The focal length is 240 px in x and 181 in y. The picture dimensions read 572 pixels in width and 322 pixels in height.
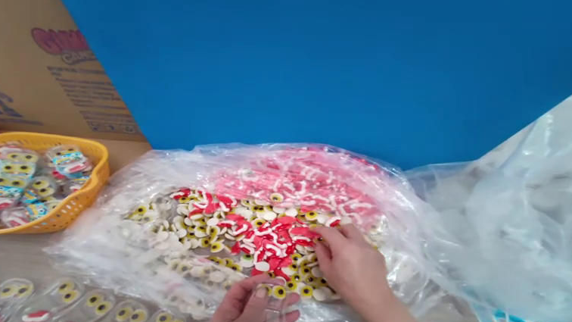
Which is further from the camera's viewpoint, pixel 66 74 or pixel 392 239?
pixel 66 74

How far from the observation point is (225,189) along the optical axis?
42.1 cm

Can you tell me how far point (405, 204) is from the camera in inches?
13.88

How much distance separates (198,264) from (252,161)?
231mm

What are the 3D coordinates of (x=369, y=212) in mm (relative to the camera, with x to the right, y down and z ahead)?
(127, 104, 354)

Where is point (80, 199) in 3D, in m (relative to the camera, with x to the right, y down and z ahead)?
(-0.318, 0.078, 0.340)

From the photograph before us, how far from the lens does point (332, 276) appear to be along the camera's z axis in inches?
10.20

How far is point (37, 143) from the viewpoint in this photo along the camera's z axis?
1.376ft

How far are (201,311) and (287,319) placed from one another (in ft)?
0.390

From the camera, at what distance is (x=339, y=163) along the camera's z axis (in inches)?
15.76

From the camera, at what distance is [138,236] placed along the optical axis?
13.02 inches

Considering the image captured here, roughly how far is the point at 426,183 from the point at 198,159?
0.398 m

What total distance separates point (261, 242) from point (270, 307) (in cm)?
12.3

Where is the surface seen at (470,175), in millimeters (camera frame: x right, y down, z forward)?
(352, 40, 475)

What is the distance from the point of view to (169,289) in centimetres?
27.7

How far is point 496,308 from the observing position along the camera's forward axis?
317 mm

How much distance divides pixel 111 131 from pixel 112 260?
0.396 metres

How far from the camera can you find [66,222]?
0.333 meters

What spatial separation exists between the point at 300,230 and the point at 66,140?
45.7cm
